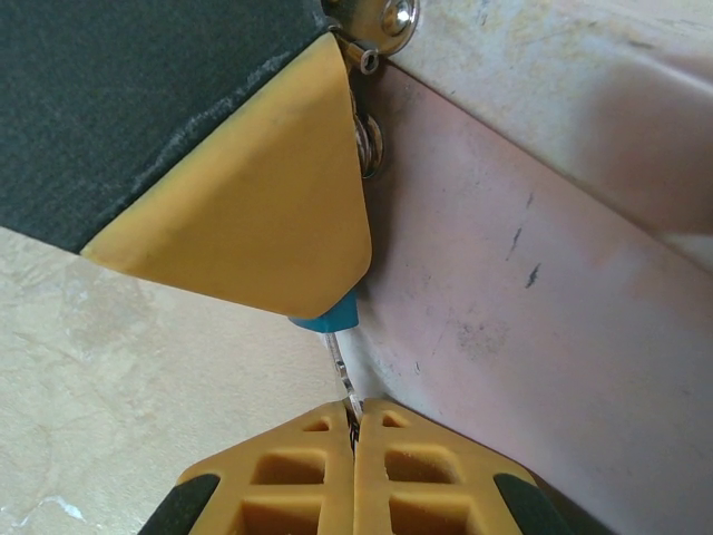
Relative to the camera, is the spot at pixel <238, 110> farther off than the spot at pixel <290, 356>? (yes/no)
no
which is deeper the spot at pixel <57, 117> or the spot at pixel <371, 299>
spot at pixel <371, 299>
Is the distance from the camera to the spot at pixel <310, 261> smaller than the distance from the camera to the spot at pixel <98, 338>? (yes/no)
yes
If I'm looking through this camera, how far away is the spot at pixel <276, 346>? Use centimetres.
20.4
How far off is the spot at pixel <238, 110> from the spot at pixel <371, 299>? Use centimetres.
5.0
